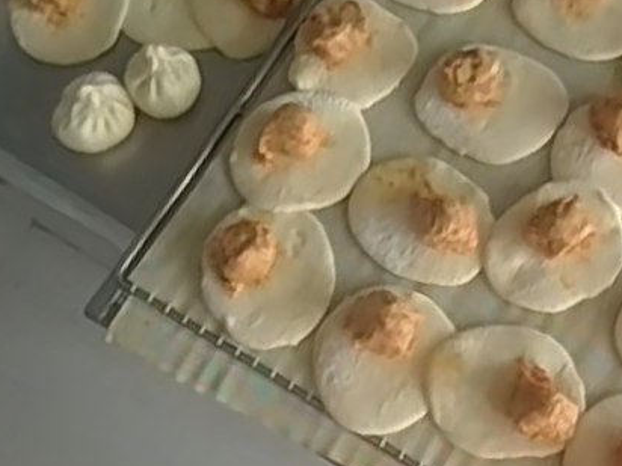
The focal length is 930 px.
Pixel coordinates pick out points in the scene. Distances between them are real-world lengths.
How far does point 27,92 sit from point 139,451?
843 millimetres

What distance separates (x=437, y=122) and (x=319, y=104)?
8.4cm

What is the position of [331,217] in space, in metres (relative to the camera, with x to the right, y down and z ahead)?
(0.014, -0.010, 0.640)

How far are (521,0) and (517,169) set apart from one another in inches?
5.19

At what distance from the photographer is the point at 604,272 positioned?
614mm

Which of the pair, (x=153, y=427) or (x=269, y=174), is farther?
(x=153, y=427)

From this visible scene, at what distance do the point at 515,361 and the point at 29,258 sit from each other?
3.562 feet

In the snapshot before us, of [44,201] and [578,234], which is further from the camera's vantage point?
[44,201]

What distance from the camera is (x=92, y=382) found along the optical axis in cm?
149.0

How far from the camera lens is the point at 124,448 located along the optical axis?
4.790 ft

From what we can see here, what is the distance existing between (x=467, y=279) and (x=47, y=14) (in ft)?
1.228

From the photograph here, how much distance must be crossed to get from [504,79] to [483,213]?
0.104m

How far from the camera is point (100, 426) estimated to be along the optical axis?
1478 mm

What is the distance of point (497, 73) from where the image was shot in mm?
649

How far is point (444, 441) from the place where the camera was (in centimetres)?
59.0

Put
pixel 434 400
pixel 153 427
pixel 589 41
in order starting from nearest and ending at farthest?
pixel 434 400 < pixel 589 41 < pixel 153 427

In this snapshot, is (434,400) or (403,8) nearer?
(434,400)

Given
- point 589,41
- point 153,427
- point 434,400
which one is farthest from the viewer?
point 153,427

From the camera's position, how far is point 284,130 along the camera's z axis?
2.030 feet

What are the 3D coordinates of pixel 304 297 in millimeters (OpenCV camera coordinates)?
(-4, 43, 619)

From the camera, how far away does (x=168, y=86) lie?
67.1 centimetres

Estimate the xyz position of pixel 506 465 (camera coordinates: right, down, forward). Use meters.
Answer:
(0.124, 0.147, 0.582)

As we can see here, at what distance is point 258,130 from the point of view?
63.4 cm
